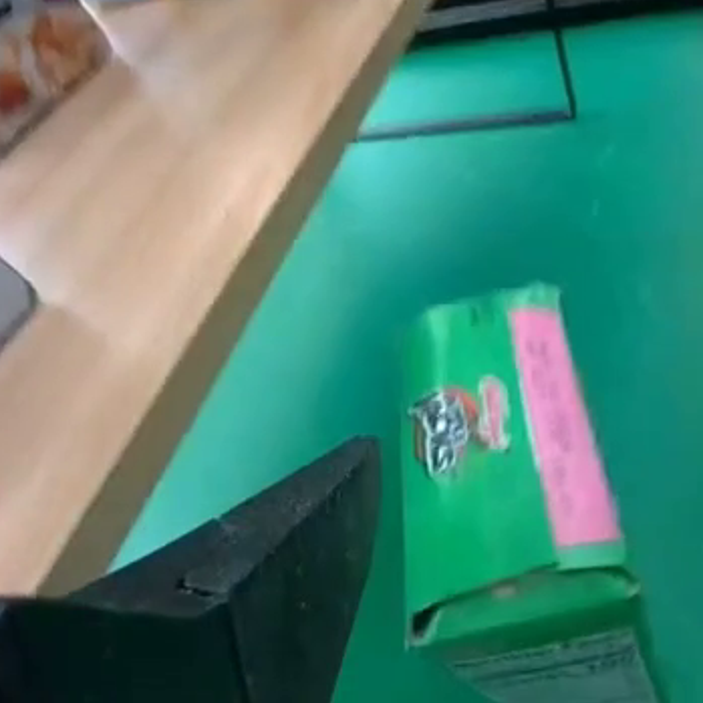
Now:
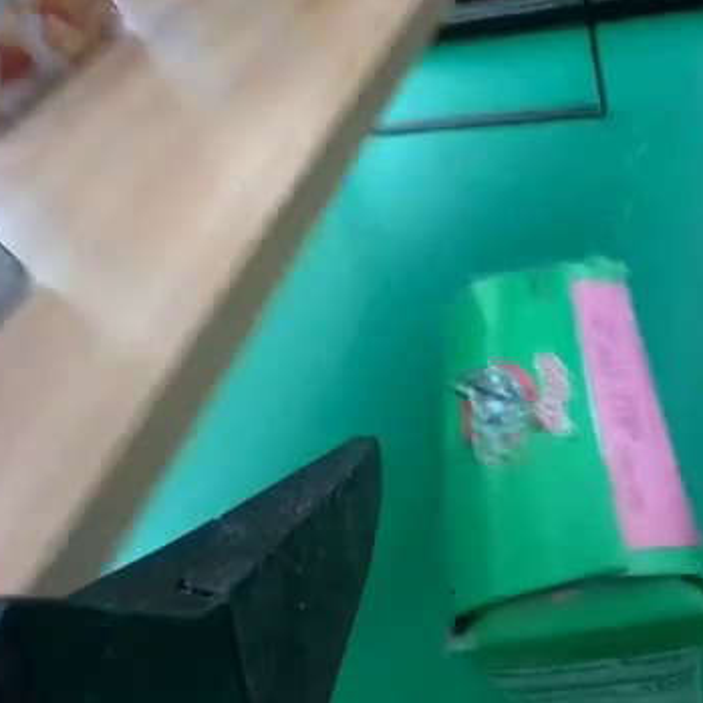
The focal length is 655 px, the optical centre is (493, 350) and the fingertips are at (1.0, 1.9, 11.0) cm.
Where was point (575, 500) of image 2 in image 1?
[512, 506]
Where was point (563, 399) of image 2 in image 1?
[502, 418]
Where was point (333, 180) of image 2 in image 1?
[313, 197]
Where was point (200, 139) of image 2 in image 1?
[187, 163]
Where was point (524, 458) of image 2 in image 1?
[468, 471]
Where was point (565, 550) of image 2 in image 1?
[504, 551]
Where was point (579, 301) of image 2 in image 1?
[516, 328]
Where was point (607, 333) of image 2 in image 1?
[541, 358]
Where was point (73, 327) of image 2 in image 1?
[80, 337]
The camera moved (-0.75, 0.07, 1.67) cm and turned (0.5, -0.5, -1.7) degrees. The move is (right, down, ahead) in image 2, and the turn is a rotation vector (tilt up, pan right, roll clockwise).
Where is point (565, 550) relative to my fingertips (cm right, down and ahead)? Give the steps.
Match in image 1: (504, 551)
Lens distortion: small
With the camera's turn undone = (504, 551) rotated by (-0.5, 0.5, 1.7) degrees = (504, 558)
Disparity in x = 504 - 565 = -61 px
Pixels from centre = 504 - 493 = 11 px
Depth = (focal length × move right - pixels from centre × move ahead) / disparity = (655 × (-0.75) - 11 × 1.67) / (-61) = (-491.25 - 18.37) / (-61) = -509.62 / (-61) = 8.4 cm
Right of the camera = (x - centre x) × depth / focal length = (565 - 493) × 8.4 / 655 = 0.9 cm
Down from the camera = (y - centre y) × depth / focal length = (550 - 350) × 8.4 / 655 = 2.6 cm
Offset = (right, down, depth) - fingertips = (0.9, 2.6, 8.4) - (1.0, 1.9, 11.0) = (-0.1, 0.7, -2.6) cm
If I closed now, would that point be between the fingertips? maybe
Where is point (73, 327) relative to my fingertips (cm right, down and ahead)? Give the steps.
Match in image 1: (80, 337)
Lens distortion: small
With the camera's turn undone = (80, 337) rotated by (-0.5, 0.5, 1.7) degrees = (89, 331)
Disparity in x = 89 - 73 = 16 px
Pixels from centre = 89 - 493 = -404 px
Depth = (focal length × move right - pixels from centre × move ahead) / disparity = (655 × (-0.75) - (-404) × 1.67) / 16 = (-491.25 - (-674.68)) / 16 = 183.43 / 16 = 11.5 cm
Right of the camera = (x - centre x) × depth / focal length = (73 - 493) × 11.5 / 655 = -7.4 cm
Down from the camera = (y - centre y) × depth / focal length = (327 - 350) × 11.5 / 655 = -0.4 cm
Offset = (right, down, depth) - fingertips = (-7.4, -0.4, 11.5) - (1.0, 1.9, 11.0) = (-8.4, -2.3, 0.5) cm
If I closed now, would that point be between the fingertips? no
